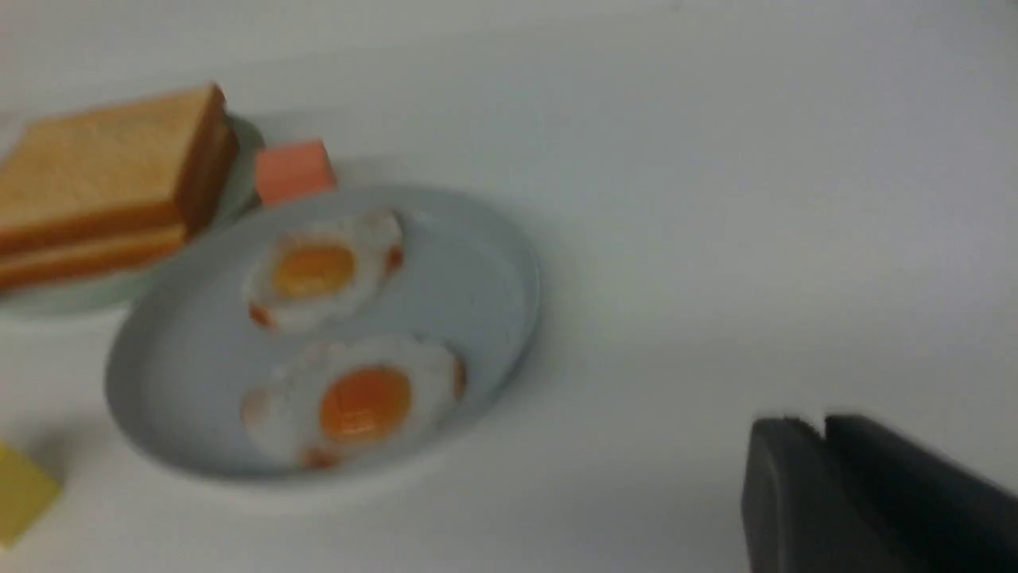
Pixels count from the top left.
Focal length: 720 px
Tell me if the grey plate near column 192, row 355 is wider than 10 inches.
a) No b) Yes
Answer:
a) No
